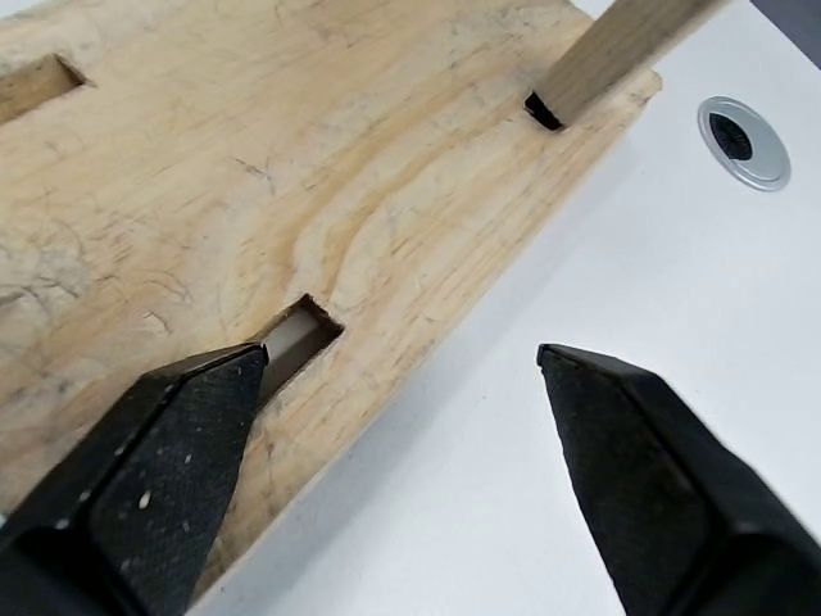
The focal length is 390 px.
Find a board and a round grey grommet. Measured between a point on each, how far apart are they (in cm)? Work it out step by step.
Board: pixel (240, 157), depth ~ 11.9 cm
Round grey grommet: pixel (739, 137), depth ~ 23.7 cm
Offset across the image ~ 26.3 cm
Depth offset = 23.7 - 11.9 = 11.8 cm
Total distance = sqrt(offset across the image**2 + depth offset**2) = sqrt(26.3**2 + 11.8**2) = 28.8 cm
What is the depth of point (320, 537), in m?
0.119
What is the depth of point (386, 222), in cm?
12.5
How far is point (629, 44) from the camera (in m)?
0.133
